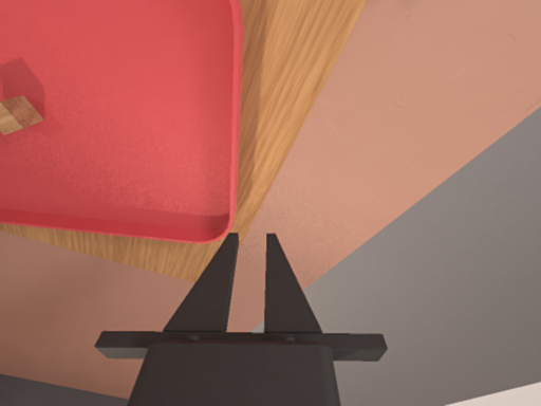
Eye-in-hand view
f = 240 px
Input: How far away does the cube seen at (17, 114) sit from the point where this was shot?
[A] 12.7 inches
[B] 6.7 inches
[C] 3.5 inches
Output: [B] 6.7 inches
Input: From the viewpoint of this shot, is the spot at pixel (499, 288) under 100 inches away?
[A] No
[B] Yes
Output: [B] Yes
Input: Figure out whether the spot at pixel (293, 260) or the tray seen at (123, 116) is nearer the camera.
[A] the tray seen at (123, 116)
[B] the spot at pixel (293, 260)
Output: [A] the tray seen at (123, 116)
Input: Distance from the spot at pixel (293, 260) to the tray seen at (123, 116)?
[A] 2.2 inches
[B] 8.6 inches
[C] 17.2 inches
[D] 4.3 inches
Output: [B] 8.6 inches
